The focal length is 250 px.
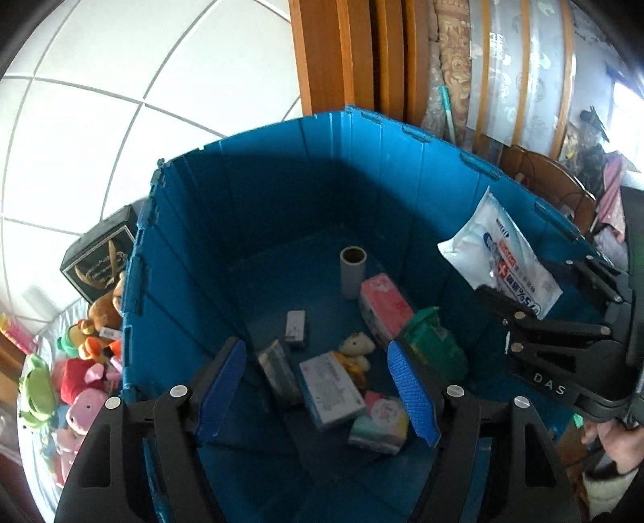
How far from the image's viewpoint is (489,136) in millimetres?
940

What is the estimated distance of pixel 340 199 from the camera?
23.34 inches

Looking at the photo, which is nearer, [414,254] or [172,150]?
[414,254]

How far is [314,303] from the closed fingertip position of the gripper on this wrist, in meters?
0.359

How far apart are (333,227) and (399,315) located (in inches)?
12.99

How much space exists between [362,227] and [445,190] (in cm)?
27.1

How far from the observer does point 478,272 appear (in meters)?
0.150

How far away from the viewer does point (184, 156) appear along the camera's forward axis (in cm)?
38.0

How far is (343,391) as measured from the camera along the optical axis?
31.4 cm

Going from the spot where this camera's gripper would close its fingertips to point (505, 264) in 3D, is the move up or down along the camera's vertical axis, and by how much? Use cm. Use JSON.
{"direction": "up", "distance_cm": 4.2}

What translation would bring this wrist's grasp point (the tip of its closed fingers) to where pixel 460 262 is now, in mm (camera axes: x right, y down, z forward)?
(100, -43, 25)

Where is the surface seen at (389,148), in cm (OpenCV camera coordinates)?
(12.2, -21.6, 37.8)

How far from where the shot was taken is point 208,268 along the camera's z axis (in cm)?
38.6

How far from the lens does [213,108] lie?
1.766 ft

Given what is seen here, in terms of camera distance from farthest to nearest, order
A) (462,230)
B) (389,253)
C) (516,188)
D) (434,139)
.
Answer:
(389,253)
(434,139)
(516,188)
(462,230)

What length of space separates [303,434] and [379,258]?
39.0cm

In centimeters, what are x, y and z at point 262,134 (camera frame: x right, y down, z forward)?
(-11.1, -27.3, 42.3)

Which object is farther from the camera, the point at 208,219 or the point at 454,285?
the point at 208,219

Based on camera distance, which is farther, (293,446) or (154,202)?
(293,446)

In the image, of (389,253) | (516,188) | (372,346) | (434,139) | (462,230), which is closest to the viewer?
(462,230)

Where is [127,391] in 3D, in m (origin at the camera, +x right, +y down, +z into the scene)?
(-0.104, 0.064, 0.093)

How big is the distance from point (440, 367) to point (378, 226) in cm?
30.8

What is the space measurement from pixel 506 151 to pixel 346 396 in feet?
3.448

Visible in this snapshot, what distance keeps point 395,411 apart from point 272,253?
43.5 cm

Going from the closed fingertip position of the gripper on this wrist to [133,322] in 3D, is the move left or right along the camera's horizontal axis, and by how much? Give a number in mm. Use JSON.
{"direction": "left", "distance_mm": 121}

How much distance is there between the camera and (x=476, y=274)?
15.1cm

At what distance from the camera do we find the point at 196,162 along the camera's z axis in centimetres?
39.9
